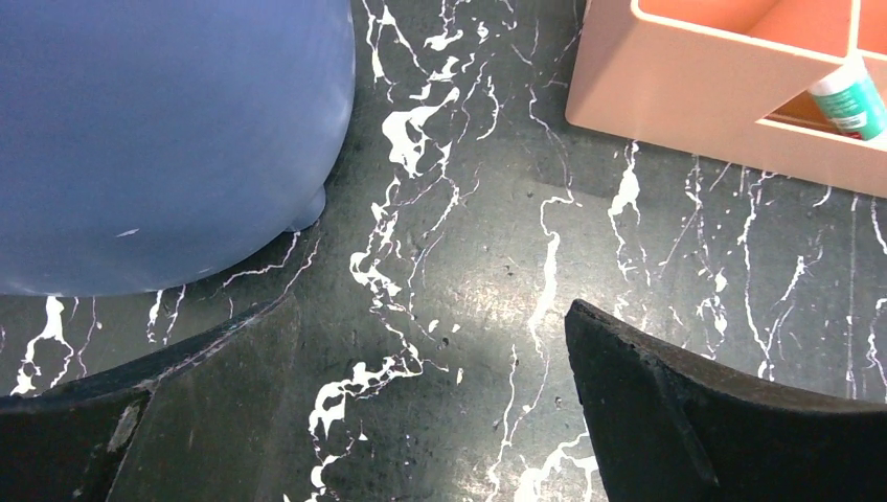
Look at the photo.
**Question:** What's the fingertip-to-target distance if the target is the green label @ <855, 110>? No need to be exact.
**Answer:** About 21 cm from the green label @ <855, 110>.

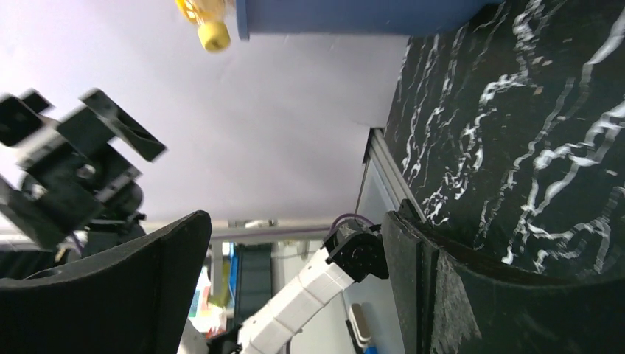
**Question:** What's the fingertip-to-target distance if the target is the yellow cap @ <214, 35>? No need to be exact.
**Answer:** About 26 cm from the yellow cap @ <214, 35>.

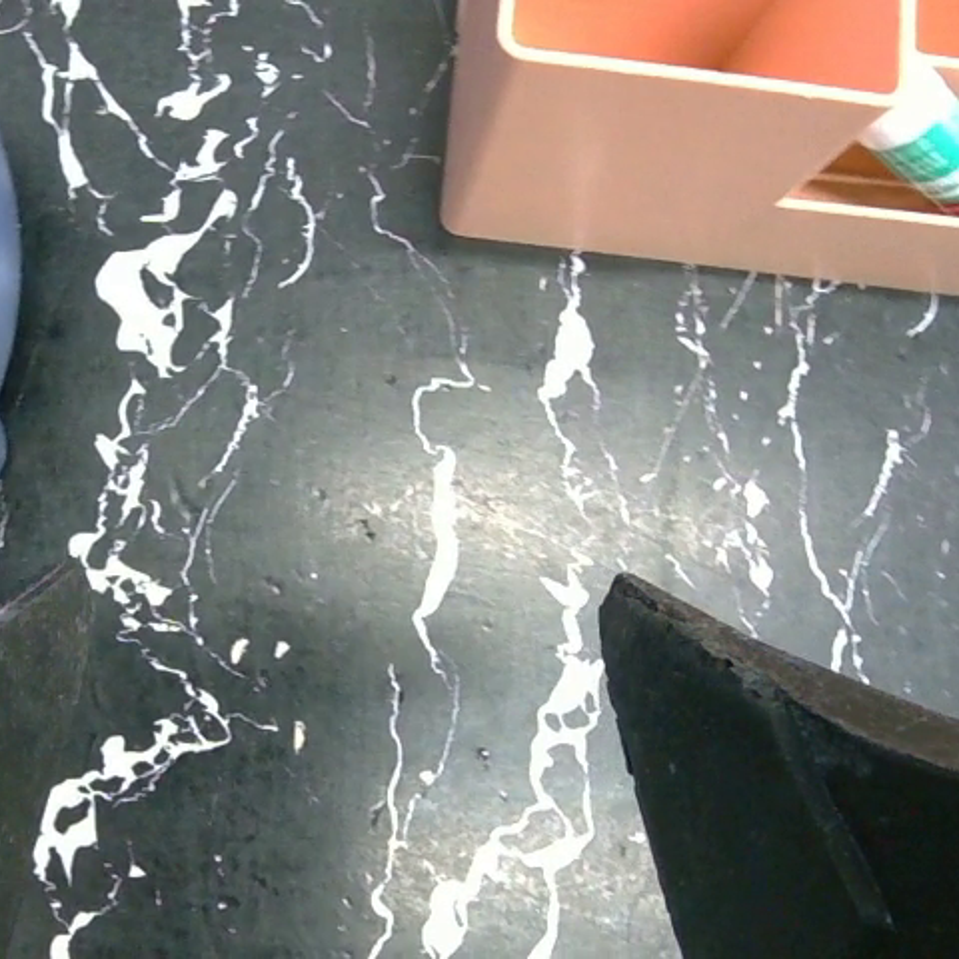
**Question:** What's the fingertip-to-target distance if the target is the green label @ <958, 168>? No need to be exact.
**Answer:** About 19 cm from the green label @ <958, 168>.

